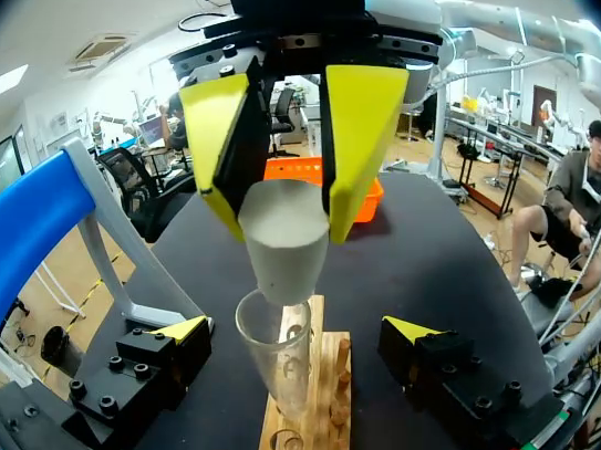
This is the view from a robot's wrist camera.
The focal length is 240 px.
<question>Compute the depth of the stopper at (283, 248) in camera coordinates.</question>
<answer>2.4 in</answer>
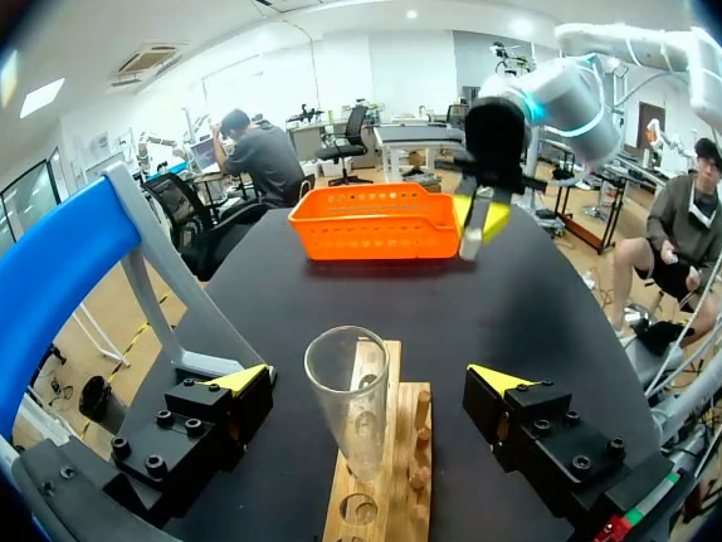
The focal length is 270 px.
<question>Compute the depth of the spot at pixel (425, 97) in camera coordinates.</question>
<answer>162.3 in</answer>
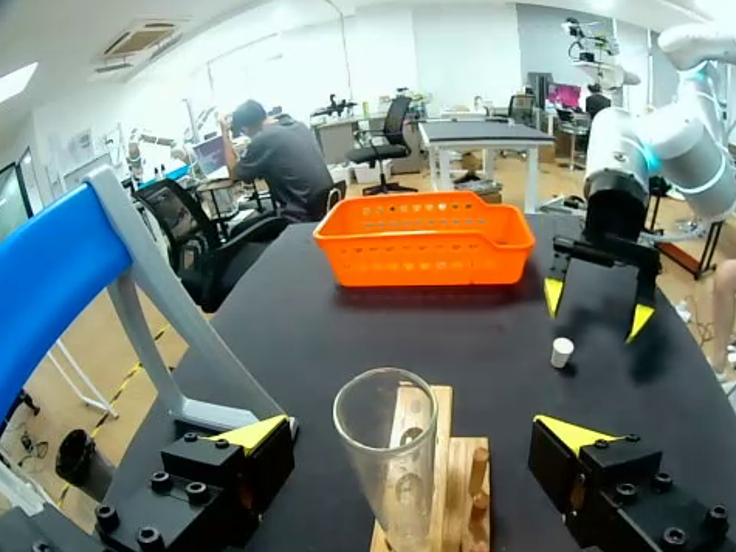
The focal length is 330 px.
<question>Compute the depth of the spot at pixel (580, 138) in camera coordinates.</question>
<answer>142.8 in</answer>
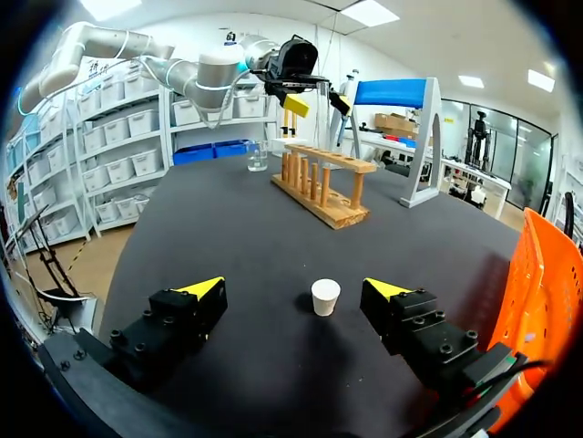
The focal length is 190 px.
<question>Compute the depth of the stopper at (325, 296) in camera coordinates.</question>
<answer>5.0 in</answer>
